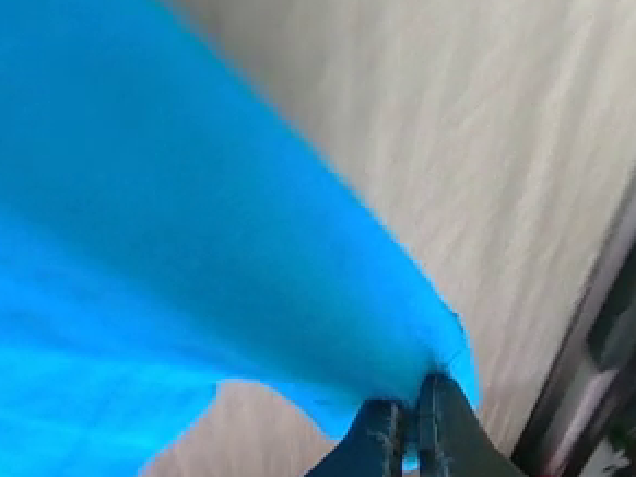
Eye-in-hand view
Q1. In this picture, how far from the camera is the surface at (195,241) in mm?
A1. 170 mm

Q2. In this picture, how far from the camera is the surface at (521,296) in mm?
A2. 246 mm

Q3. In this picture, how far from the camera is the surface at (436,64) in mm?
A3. 168 mm

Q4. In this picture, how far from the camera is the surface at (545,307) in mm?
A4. 254 mm

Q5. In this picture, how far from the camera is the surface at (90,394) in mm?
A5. 211 mm

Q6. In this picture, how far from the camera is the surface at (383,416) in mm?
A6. 119 mm

